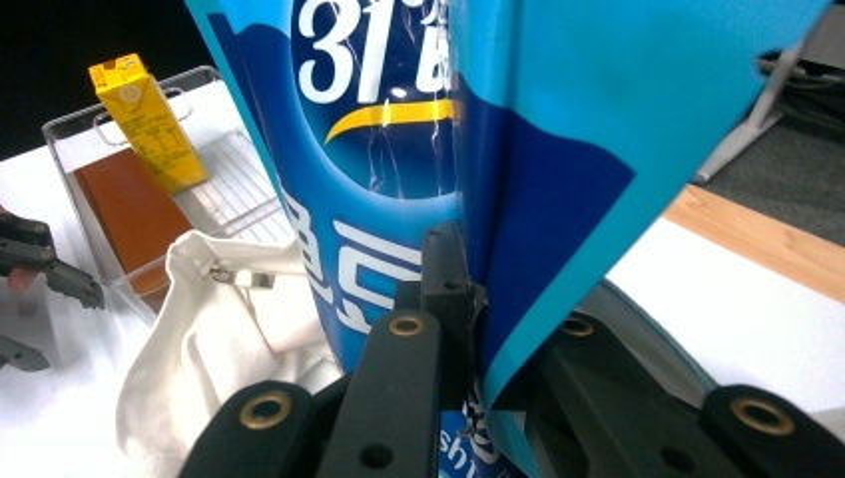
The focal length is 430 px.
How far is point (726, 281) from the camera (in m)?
0.293
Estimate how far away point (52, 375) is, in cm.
29.1
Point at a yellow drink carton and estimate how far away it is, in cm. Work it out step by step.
Location: (130, 94)
Endpoints: (128, 137), (171, 107)
Span in the image = √((171 - 128)² + (137 - 107)²) = 52 px
Physical span ≈ 4.3 cm
Distance = focal length · physical span / span in the image = 430 · 4.3 / 52 = 35.6 cm
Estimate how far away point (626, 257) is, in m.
0.316
